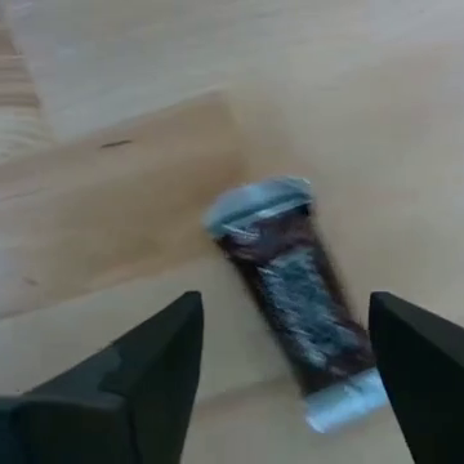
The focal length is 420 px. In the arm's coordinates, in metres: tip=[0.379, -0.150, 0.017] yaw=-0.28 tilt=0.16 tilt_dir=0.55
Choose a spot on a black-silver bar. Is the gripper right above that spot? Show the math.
Black-silver bar: at (294, 299)
Going straight down, the gripper lands at: (285, 302)
Error right in the picture ~ 0.003 m
Error up in the picture ~ 0.001 m
Picture right, in the arm's axes = (cos(yaw), sin(yaw)) = (cos(-0.28), sin(-0.28)) = (0.961, -0.276)
Picture up, in the arm's axes = (-sin(yaw), cos(yaw)) = (0.276, 0.961)
Move = error right * picture right + error up * picture up = 0.003 * (0.961, -0.276) + 0.001 * (0.276, 0.961) = (0.003, 0.000) m
Goal = tip + move = (0.379, -0.150) + (0.003, 0.000) = (0.382, -0.150) m
Distance to move = sqrt(0.003**2 + 0.000**2) = 0.003 m
Lined up (within 0.02 m)? 0.003 < 0.02, so yes
